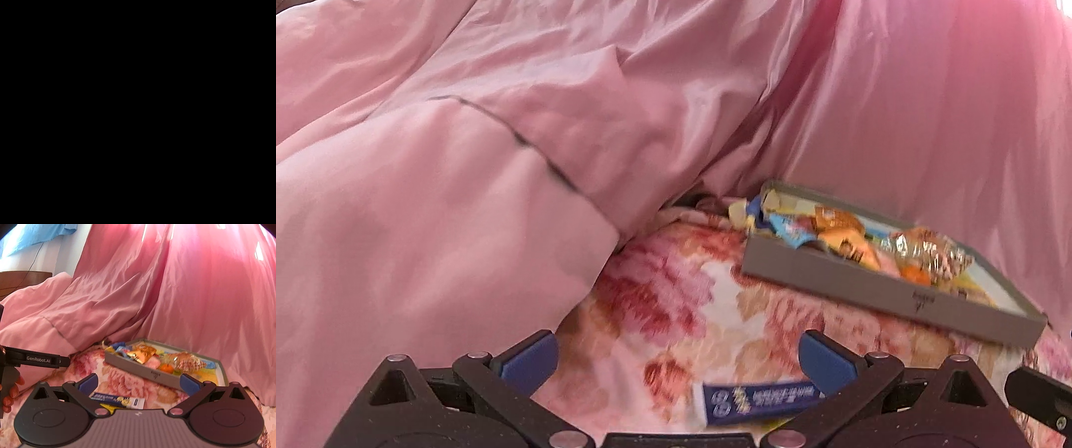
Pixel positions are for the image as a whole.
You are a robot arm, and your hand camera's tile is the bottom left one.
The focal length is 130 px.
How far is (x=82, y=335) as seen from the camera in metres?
0.377

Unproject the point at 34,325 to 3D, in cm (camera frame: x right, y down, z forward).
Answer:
(-31.2, -5.4, 28.4)

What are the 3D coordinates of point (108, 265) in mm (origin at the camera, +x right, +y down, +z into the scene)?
(-172, -443, 618)

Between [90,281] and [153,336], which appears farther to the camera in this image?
[90,281]

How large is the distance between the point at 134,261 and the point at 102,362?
1.628 feet

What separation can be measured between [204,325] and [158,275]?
284 mm

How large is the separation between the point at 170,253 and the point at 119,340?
414mm

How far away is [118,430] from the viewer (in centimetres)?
4.3

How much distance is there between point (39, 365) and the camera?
0.140m

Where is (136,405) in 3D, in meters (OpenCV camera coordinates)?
(-0.005, 0.143, 0.269)

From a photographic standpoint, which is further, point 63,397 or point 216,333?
point 216,333

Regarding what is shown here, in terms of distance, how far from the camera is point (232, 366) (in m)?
0.412

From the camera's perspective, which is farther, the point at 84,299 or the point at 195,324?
the point at 84,299

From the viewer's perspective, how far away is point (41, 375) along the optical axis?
0.274 metres

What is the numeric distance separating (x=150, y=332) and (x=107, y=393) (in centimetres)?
31.2

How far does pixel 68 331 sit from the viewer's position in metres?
0.353

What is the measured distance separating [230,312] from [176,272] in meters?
0.278

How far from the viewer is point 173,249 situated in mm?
400

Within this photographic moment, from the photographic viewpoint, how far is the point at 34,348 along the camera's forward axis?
0.260m

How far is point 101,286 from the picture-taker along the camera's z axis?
622 millimetres

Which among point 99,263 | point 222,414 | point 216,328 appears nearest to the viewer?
point 222,414

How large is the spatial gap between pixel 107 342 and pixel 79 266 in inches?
22.34

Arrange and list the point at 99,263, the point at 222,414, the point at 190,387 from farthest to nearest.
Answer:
1. the point at 99,263
2. the point at 190,387
3. the point at 222,414
